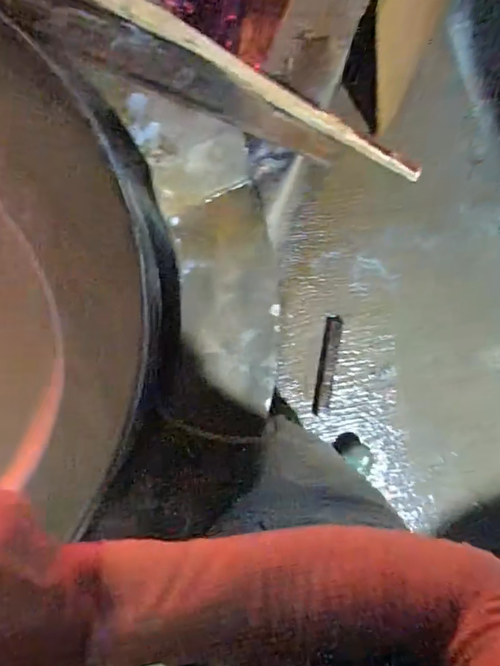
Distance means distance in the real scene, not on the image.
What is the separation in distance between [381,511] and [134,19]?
2.652 ft

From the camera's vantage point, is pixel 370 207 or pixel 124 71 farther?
pixel 370 207

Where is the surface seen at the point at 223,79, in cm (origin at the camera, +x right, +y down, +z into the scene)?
(-3.4, -32.5, 62.4)

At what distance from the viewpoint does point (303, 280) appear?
1.369m

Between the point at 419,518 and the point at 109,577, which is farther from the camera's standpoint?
the point at 419,518

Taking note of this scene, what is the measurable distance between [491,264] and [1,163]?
1.438m

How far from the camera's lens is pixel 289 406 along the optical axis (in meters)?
1.362

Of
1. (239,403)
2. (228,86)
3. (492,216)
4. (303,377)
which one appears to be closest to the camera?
(228,86)

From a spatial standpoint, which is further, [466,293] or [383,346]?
[466,293]

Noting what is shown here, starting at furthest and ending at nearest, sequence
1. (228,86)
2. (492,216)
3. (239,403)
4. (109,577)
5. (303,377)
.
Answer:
(492,216) > (303,377) > (239,403) > (228,86) > (109,577)

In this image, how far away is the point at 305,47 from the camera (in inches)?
30.44

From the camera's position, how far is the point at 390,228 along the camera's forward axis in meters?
1.404

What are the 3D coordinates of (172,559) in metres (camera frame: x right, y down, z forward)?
(-0.042, 0.124, 0.265)

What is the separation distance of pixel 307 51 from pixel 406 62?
82.7 cm

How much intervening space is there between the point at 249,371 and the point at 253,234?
217 millimetres

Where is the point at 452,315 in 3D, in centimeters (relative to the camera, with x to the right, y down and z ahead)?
(70.6, -6.1, 169.9)

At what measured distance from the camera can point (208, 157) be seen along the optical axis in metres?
0.674

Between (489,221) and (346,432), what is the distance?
0.808m

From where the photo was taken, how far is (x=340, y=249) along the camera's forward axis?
4.754 feet

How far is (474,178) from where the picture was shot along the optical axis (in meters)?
1.510

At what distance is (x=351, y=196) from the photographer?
1.390m

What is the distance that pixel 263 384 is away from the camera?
0.756m

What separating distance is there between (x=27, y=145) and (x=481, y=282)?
4.674ft
